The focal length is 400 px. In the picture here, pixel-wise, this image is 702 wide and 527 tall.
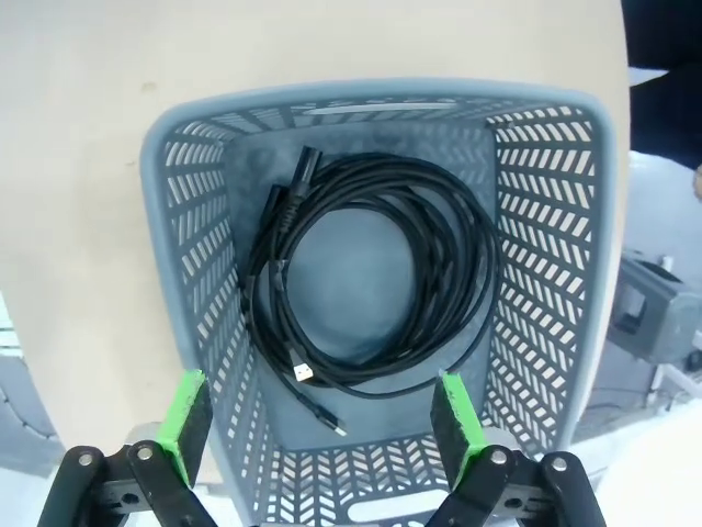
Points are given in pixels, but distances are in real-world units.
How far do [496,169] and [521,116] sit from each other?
63mm

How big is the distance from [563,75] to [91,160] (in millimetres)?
381

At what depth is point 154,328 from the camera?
0.980 ft

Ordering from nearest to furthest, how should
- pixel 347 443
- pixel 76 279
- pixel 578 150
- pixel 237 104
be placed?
pixel 237 104, pixel 578 150, pixel 76 279, pixel 347 443

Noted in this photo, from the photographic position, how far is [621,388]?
4.946 ft

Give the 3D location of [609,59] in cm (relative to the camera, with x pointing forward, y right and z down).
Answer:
(26.6, 23.0, -19.0)

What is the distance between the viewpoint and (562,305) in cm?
22.5

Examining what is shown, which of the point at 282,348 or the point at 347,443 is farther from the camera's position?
the point at 347,443

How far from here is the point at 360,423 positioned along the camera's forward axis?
347mm

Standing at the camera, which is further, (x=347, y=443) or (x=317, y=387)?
(x=347, y=443)

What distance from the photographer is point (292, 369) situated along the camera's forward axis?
0.303 m

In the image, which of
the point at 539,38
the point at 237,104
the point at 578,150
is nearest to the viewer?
the point at 237,104

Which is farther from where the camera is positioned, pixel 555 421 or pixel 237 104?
pixel 555 421

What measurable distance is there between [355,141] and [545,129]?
5.04 inches

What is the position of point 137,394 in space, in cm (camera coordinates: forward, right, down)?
(31.7, -19.5, 11.1)

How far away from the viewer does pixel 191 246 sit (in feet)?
0.619

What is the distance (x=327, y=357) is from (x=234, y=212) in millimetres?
132

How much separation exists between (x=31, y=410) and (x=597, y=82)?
2.048m

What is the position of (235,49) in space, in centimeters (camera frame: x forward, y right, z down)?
(24.0, -8.1, -15.6)

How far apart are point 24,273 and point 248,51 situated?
10.58 inches

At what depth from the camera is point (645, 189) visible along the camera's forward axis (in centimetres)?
122.7

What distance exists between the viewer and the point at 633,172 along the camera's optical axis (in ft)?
3.943

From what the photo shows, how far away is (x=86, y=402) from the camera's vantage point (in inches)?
12.35
